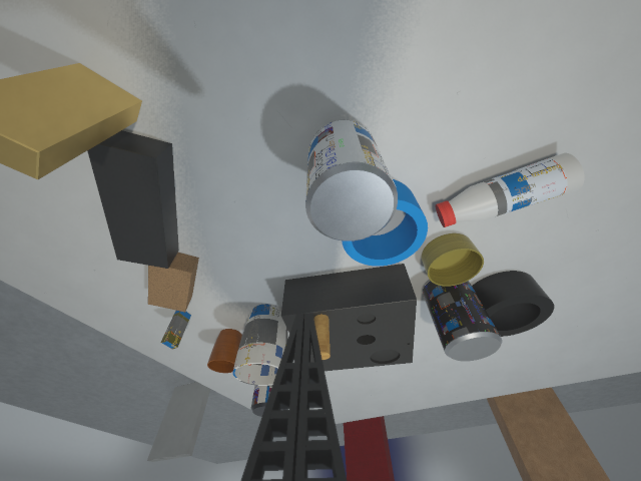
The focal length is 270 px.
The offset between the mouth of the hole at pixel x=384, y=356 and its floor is 5 mm.
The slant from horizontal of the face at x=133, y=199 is 0°.
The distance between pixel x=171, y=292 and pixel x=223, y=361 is 200 mm.
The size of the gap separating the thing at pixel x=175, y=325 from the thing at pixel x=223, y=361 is 63 mm.
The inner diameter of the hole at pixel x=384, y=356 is 51 mm.
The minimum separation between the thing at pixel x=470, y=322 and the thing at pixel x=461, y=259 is 6 mm.
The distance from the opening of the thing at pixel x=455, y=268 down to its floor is 31 mm.
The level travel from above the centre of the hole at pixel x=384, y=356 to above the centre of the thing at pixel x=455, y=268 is 197 mm.
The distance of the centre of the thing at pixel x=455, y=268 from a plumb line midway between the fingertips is 248 mm.
